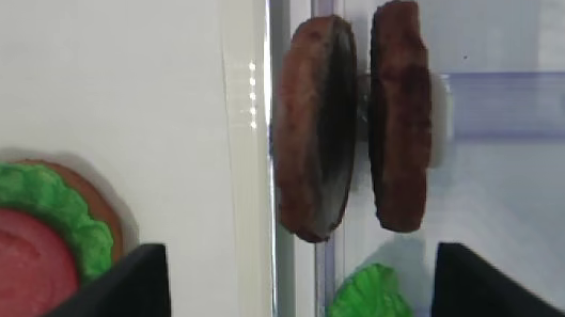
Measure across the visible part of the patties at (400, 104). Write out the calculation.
Real size ≈ 8.6 cm
Edges: (400, 0), (400, 232)
Size in the image = 232 − 0 = 232 px
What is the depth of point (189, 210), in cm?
27.6
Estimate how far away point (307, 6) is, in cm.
25.5
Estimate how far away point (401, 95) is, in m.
0.167
